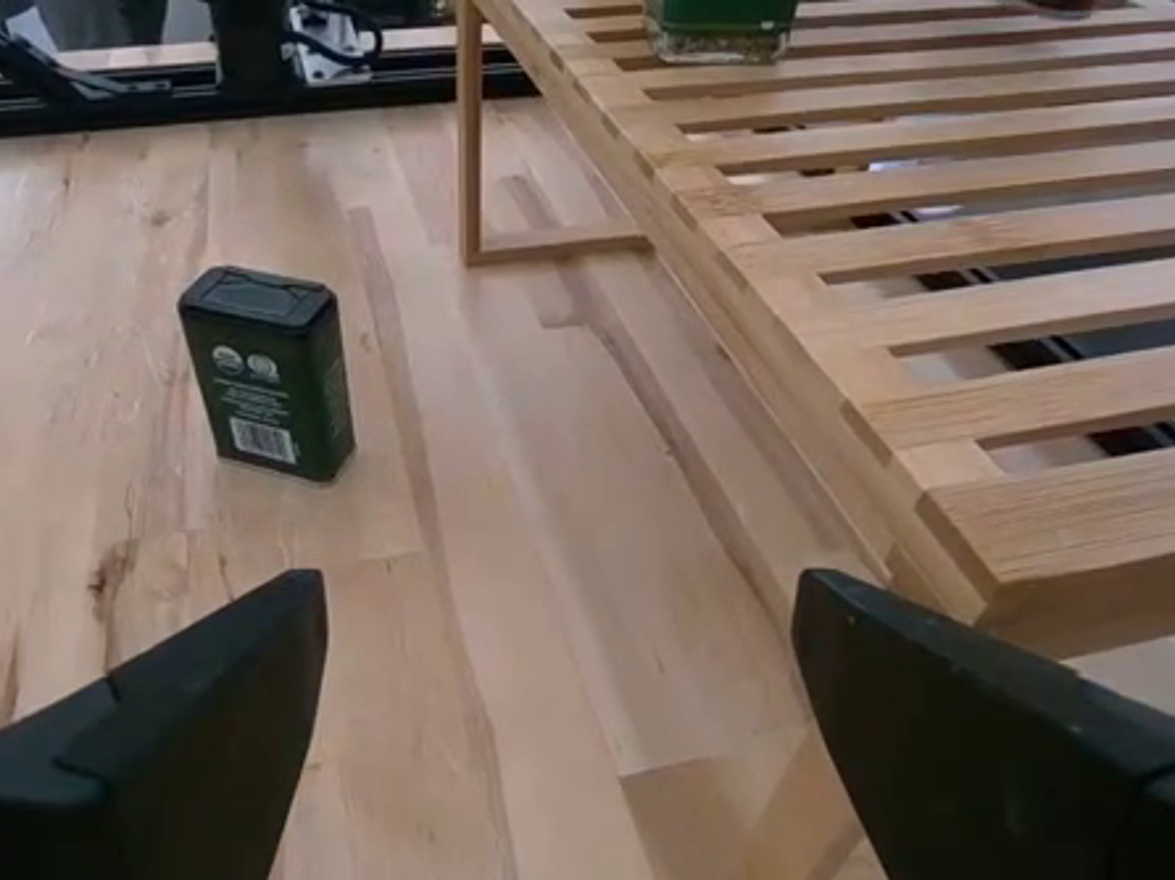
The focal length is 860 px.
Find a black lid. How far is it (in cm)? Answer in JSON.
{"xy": [275, 301], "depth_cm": 33.6}
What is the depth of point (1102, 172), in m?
0.22
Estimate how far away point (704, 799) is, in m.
0.28
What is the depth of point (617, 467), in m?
0.38
